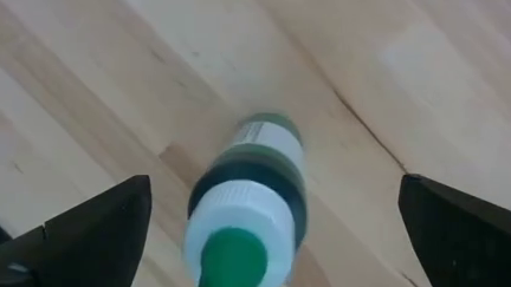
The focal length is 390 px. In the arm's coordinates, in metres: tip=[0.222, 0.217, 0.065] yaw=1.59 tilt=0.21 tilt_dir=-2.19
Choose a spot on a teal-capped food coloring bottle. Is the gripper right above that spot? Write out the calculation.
Teal-capped food coloring bottle: at (245, 203)
Where the gripper would land: (285, 196)
Offset right in the picture ≈ -0.008 m
Offset up in the picture ≈ 0.006 m
Picture right, in the arm's axes = (cos(yaw), sin(yaw)) = (cos(1.59), sin(1.59)) = (-0.019, 1.000)
Picture up, in the arm's axes = (-sin(yaw), cos(yaw)) = (-1.000, -0.019)
Move = offset right × picture right + offset up × picture up = -0.008 × (-0.019, 1.000) + 0.006 × (-1.000, -0.019) = (-0.006, -0.008) m
Target = tip + move = (0.222, 0.217) + (-0.006, -0.008) = (0.216, 0.209) m
Length of the move = √((-0.006)² + (-0.008)²) = 0.010 m
Lined up (within 0.02 m)? 0.010 < 0.02, so yes
